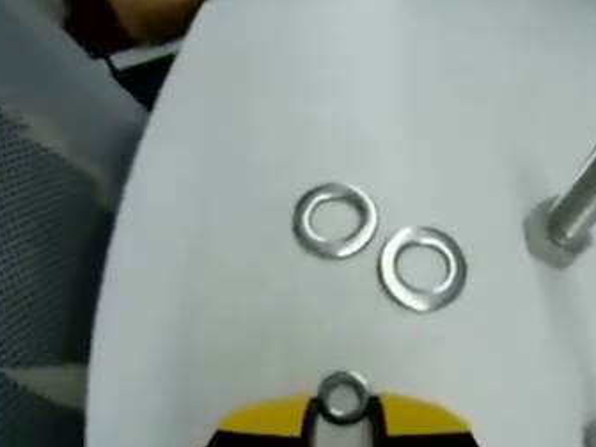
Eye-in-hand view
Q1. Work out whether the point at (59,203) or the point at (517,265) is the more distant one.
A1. The point at (59,203) sits farther back.

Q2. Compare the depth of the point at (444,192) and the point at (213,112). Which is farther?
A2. It would be the point at (213,112).

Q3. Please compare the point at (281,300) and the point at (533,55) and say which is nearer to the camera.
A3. The point at (281,300) is nearer the lens.

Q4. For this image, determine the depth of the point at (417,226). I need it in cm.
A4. The point at (417,226) sits about 15.3 cm away.

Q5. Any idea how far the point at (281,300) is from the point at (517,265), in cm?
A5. About 10.0 cm apart.

